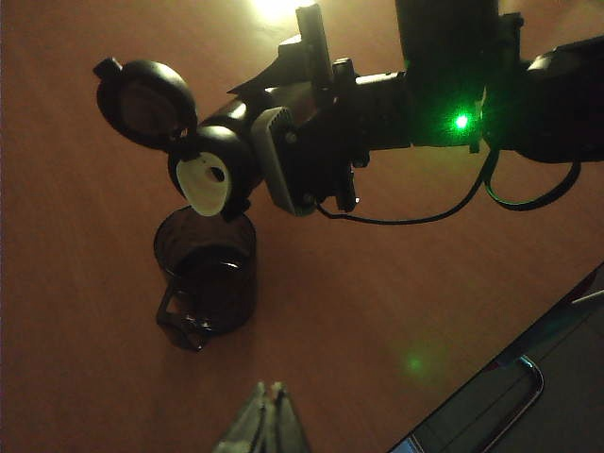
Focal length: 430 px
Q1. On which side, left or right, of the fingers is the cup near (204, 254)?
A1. Left, as far as I can tell.

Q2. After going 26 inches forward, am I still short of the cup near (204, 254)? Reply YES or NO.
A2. NO

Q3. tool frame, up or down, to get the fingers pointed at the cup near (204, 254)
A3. Go down.

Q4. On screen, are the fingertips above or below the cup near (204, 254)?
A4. The fingertips appear below the cup near (204, 254) in the frame.

